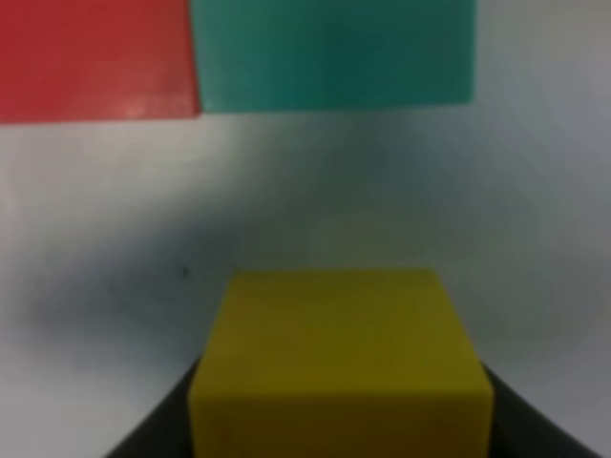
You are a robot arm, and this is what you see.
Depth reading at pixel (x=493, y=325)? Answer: 0.135 m
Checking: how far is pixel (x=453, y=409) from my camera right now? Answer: 0.078 m
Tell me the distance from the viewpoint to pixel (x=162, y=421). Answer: 0.101 m
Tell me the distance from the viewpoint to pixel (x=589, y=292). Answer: 0.134 m
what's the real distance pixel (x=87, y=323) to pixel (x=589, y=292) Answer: 0.113 m
